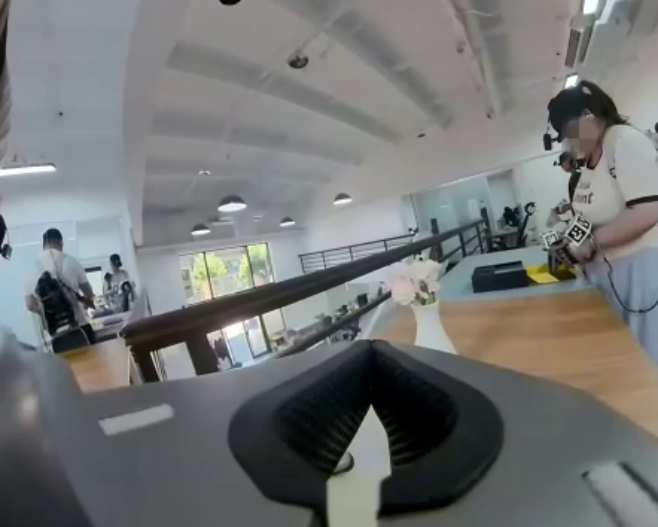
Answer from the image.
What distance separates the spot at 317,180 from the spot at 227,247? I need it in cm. 405 centimeters
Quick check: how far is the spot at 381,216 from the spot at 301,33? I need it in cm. 536 centimeters
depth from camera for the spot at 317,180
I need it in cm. 721 centimeters
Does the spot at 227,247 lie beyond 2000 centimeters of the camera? no
